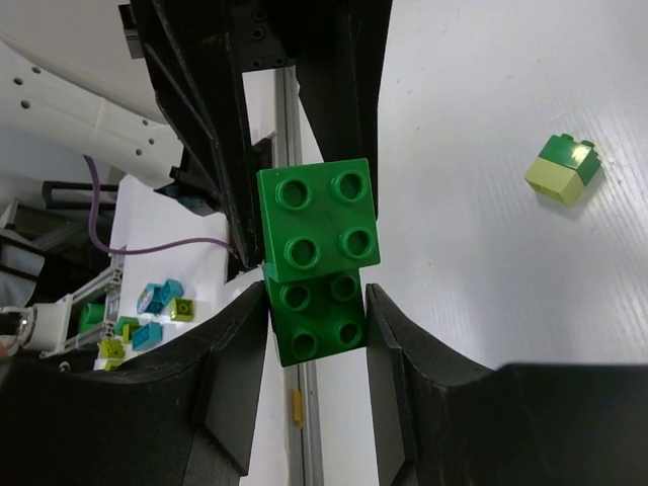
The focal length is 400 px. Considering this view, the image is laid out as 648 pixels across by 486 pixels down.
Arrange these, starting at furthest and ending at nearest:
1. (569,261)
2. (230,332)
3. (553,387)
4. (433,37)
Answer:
(433,37), (569,261), (230,332), (553,387)

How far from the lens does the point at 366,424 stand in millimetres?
376

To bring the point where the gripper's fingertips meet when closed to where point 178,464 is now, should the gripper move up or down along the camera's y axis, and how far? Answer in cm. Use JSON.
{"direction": "down", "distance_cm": 1.8}

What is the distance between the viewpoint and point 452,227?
14.49 inches

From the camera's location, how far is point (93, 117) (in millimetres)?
386

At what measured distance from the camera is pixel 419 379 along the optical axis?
63 millimetres

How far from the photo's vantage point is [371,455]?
0.36 metres

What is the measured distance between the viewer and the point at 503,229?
13.22 inches

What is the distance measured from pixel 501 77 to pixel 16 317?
3.762ft

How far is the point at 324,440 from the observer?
15.86 inches

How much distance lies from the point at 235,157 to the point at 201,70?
2.3 cm

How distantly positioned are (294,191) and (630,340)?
0.888 ft

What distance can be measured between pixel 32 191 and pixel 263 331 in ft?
9.89

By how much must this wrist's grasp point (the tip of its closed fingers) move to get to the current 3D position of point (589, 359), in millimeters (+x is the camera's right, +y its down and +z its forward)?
(184, 64, 124)

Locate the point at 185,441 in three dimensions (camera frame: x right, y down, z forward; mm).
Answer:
(-24, 33, 65)

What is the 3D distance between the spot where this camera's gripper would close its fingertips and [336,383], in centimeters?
29.2

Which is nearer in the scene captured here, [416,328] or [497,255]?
[416,328]

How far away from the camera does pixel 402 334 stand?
9.4 centimetres

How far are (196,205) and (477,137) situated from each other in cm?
33.0

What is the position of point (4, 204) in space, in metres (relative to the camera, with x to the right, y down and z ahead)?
(-2.083, -0.229, 2.493)

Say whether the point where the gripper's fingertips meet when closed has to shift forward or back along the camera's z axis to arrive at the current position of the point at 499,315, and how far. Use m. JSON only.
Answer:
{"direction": "forward", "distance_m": 0.171}

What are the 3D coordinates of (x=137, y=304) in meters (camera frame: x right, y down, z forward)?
(-0.348, 0.114, 0.702)

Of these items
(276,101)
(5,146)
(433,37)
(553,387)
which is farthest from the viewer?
(5,146)

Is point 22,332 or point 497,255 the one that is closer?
point 497,255

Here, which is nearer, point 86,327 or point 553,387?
point 553,387

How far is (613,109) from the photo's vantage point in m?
0.30

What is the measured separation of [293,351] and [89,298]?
38.05 inches
